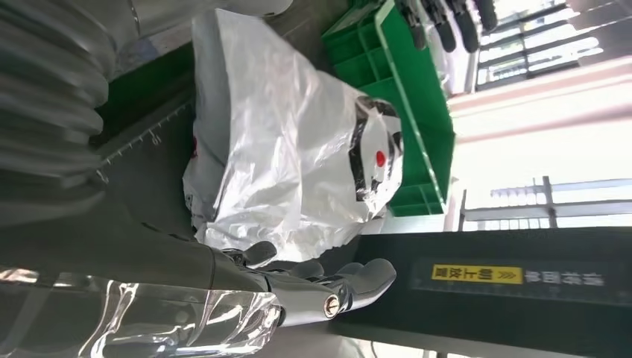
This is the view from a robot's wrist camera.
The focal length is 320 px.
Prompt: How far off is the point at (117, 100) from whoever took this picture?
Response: Close to 25.3 cm.

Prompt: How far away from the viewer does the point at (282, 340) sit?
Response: Maybe 37.6 cm.

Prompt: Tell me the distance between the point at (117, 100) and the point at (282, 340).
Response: roughly 30.4 cm

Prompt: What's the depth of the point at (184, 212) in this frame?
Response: Depth: 26.7 cm.

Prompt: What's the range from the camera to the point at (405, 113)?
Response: I'd estimate 51.6 cm.

